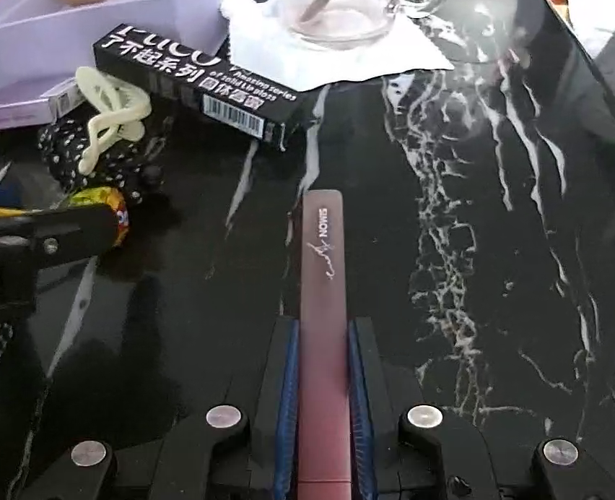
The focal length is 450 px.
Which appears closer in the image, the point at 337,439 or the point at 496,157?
the point at 337,439

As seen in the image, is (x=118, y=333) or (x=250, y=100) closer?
(x=118, y=333)

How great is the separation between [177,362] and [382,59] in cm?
19.6

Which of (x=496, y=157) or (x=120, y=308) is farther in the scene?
(x=496, y=157)

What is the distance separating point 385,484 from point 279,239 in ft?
0.391

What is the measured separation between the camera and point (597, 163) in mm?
184

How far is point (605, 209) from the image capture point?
169mm

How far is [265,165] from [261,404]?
0.134 meters

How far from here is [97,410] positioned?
137mm

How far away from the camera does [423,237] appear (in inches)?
6.65

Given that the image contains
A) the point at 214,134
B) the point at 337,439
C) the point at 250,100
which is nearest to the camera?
the point at 337,439

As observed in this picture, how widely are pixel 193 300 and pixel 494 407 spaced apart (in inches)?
4.38

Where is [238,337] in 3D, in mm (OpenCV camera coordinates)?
(-24, 30, 151)

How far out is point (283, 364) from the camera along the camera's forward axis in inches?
3.72

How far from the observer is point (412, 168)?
19.0 cm

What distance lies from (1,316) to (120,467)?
51 mm

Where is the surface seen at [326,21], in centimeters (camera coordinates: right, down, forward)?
(1.0, -13.0, 23.0)

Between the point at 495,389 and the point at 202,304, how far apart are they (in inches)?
4.20

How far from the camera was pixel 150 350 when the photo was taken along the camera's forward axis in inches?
5.90

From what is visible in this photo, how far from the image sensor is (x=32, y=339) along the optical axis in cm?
15.4

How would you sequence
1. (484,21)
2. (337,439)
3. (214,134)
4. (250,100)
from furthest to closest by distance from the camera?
(484,21) → (214,134) → (250,100) → (337,439)

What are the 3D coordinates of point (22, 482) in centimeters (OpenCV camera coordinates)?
(-10.3, 8.6, 12.0)

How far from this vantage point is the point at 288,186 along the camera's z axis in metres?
0.189
